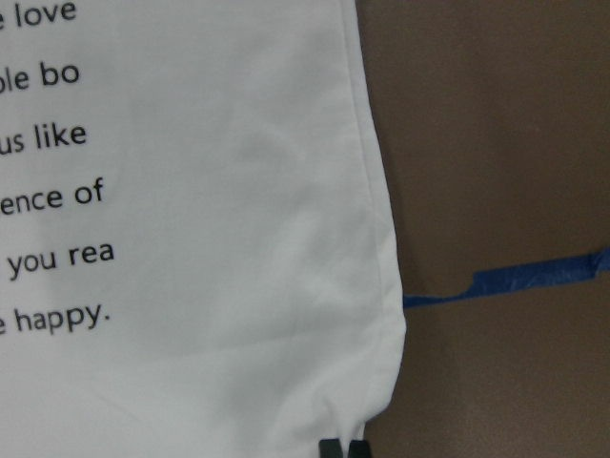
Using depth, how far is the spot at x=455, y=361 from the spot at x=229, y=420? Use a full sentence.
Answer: The Euclidean distance from the spot at x=455, y=361 to the spot at x=229, y=420 measures 91 mm.
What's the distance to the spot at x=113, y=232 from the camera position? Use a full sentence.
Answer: From the viewpoint of this photo, the spot at x=113, y=232 is 167 mm away.
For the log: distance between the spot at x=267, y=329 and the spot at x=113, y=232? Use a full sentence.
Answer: Taking depth into account, the spot at x=267, y=329 and the spot at x=113, y=232 are 69 mm apart.
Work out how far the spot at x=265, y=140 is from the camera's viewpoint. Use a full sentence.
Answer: The camera sees the spot at x=265, y=140 at a depth of 166 mm.
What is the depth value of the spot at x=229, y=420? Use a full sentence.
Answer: Relative to the camera, the spot at x=229, y=420 sits at a depth of 171 mm.
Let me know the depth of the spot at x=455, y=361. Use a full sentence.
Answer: From where the picture was taken, the spot at x=455, y=361 is about 174 mm away.
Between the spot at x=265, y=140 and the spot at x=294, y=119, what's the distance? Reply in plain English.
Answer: Straight-line distance, the spot at x=265, y=140 to the spot at x=294, y=119: 14 mm.
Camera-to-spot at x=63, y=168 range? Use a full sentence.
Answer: The scene depth at the spot at x=63, y=168 is 166 mm.
